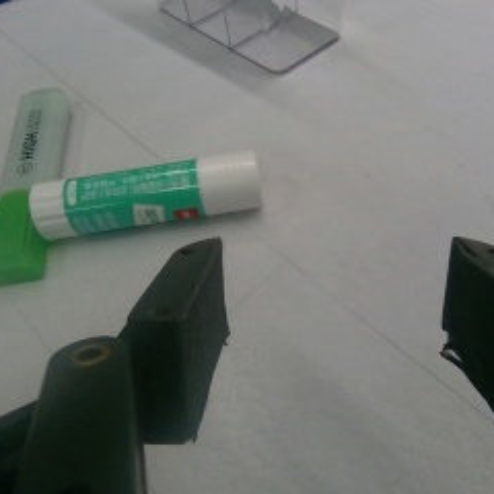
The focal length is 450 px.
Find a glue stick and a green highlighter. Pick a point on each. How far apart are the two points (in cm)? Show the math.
Glue stick: at (200, 188), depth ≈ 18.7 cm
Green highlighter: at (13, 262), depth ≈ 18.1 cm
Gap in the image plane ≈ 8.1 cm
Depth gap = 18.7 - 18.1 = 0.6 cm
Distance = √(gap in the image plane² + depth gap²) = √(8.1² + 0.6²) = 8.1 cm
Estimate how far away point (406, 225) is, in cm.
20.0
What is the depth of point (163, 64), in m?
0.277
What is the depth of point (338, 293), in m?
0.181
